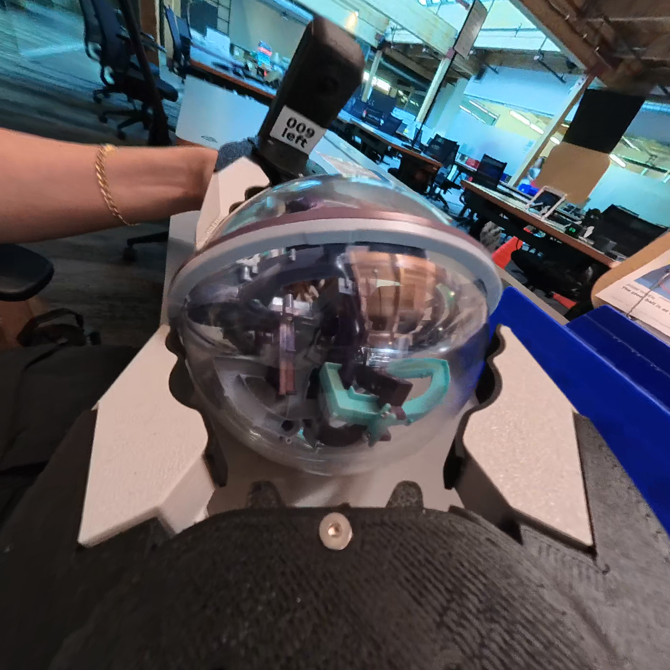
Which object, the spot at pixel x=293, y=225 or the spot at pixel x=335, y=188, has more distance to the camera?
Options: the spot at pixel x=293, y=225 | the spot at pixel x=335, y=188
the spot at pixel x=335, y=188

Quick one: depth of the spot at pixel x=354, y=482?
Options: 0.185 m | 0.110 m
0.185 m

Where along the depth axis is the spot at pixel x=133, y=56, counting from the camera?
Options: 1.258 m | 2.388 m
2.388 m

